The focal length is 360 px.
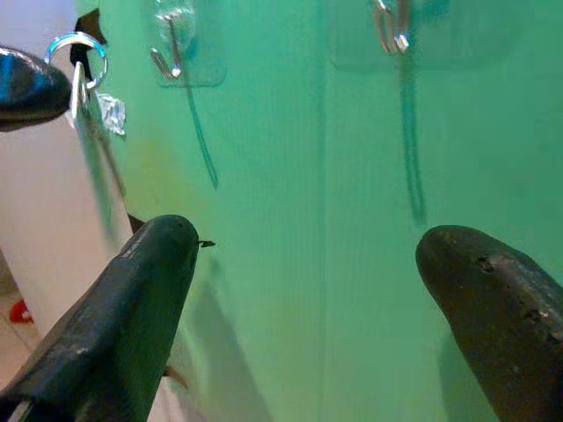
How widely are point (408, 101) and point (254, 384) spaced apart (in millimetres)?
188

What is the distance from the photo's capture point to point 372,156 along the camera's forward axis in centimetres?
11.9

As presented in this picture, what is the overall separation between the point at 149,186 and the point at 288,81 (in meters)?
0.12

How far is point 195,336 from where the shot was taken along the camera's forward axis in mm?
244

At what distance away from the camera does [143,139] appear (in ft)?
0.64

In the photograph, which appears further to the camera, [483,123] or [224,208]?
[224,208]

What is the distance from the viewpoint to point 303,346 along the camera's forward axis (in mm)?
176

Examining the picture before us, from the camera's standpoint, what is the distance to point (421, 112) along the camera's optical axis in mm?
104

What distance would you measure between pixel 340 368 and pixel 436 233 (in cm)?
10.1

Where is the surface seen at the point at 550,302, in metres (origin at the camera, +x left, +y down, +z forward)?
(-0.047, 0.017, 0.062)

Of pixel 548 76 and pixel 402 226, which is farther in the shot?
pixel 402 226

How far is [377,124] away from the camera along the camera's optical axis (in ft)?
0.37

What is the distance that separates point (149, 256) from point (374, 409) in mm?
136

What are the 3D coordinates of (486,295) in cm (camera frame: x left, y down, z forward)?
(-4.1, 1.8, 7.2)

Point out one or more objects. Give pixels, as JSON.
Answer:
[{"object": "ring", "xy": [80, 48]}]

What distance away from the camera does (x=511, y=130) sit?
9.2cm

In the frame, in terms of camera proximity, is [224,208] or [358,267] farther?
[224,208]

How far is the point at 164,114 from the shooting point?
0.18 m
